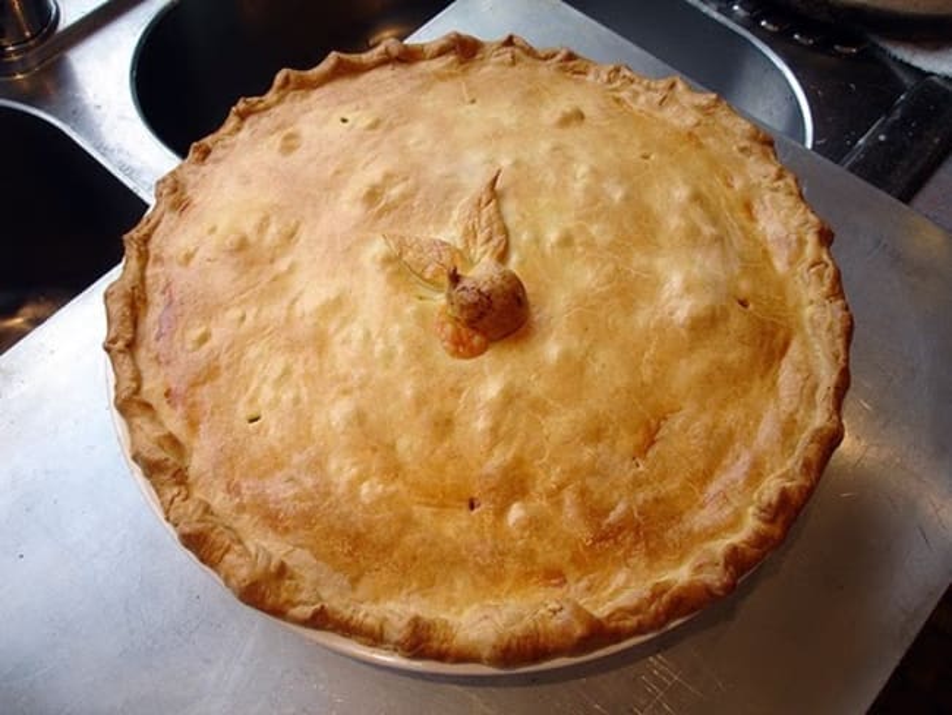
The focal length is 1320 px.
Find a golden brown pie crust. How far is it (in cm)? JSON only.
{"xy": [516, 427], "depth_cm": 48.3}
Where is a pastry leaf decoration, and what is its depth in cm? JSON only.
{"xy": [476, 287], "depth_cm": 48.0}
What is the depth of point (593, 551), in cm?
47.0
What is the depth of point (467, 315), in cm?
48.0
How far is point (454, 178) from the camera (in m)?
0.537
